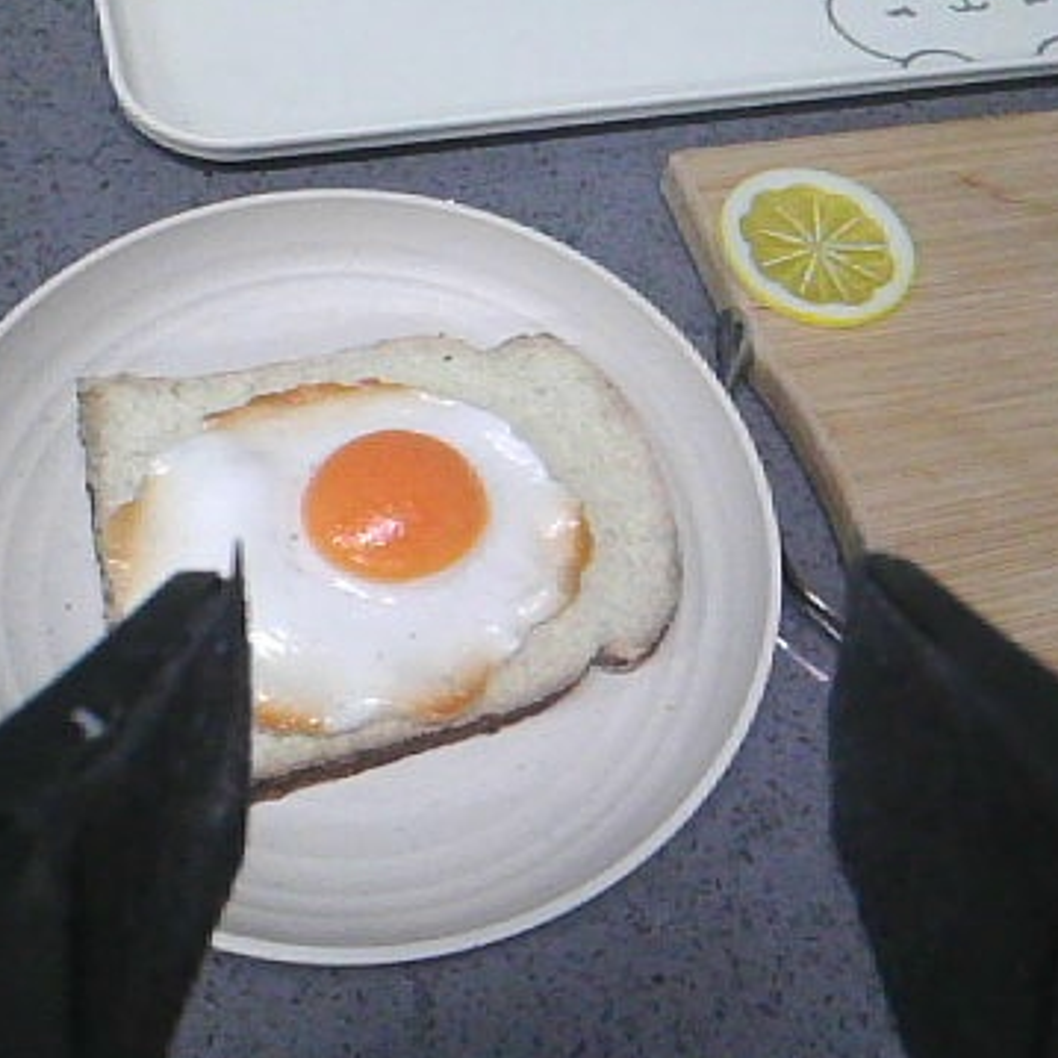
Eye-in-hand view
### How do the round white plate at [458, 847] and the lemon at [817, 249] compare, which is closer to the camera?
round white plate

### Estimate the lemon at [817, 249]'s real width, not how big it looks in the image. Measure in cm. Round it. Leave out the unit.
6

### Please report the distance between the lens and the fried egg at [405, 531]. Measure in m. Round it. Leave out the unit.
0.33

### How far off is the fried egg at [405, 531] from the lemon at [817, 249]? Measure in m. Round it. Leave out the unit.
0.16

